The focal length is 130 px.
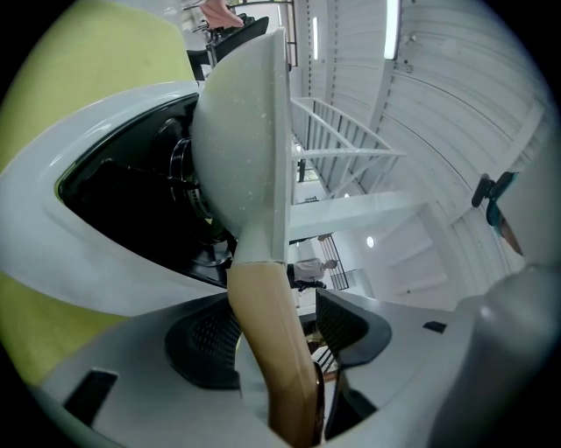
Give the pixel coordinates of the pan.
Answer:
(241,132)

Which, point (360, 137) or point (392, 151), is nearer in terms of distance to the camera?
point (392, 151)

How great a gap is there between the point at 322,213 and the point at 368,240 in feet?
20.13

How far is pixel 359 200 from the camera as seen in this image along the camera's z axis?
107.6 centimetres

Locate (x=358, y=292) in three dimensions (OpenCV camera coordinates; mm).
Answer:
(3987, 3332, 5654)

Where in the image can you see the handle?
(273, 351)

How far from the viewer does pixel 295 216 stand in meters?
1.04

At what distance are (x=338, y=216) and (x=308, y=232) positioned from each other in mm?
280

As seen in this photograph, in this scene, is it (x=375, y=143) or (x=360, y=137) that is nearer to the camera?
(x=375, y=143)

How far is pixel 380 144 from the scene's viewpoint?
868mm

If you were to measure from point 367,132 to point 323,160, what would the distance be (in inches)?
20.43

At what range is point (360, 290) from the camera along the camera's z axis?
18.630ft

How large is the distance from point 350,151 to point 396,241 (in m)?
5.67

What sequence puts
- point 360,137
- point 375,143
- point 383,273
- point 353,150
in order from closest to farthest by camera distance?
1. point 353,150
2. point 375,143
3. point 360,137
4. point 383,273

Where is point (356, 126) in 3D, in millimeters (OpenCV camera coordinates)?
(812, -1060, 1084)

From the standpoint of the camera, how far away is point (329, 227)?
43.23 inches

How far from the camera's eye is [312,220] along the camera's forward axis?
1016 millimetres

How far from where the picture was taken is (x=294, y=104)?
1503 mm

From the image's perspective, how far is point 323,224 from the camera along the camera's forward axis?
1.04m
